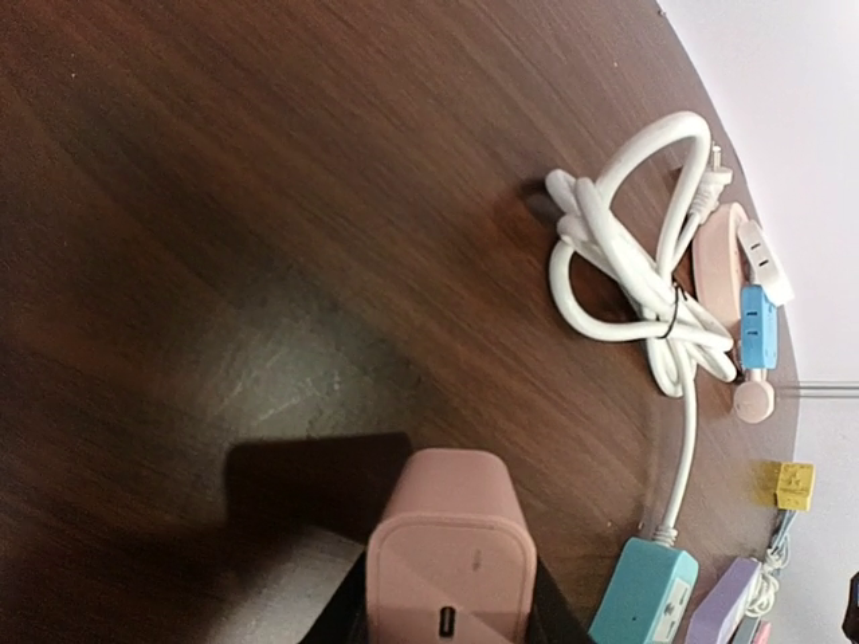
My camera shows the pink adapter at (451, 553); should I move up or down in this frame to point straight at it?

up

depth from camera for the pink adapter at (451, 553)
(Unit: inches)

2.6

